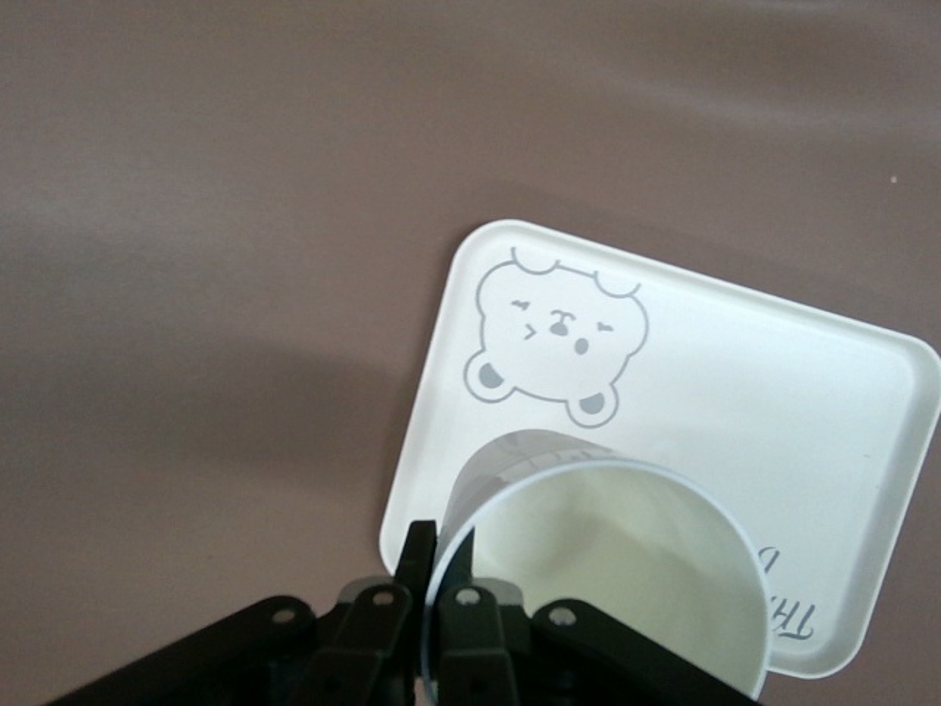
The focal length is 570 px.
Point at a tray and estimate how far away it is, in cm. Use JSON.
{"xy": [791, 408], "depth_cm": 34.5}
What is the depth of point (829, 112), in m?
0.332
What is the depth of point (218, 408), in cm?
32.5
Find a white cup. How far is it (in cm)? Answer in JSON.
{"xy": [569, 518], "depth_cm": 20.0}
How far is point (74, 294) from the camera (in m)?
0.314
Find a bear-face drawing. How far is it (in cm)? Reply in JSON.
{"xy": [563, 330], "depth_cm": 33.1}
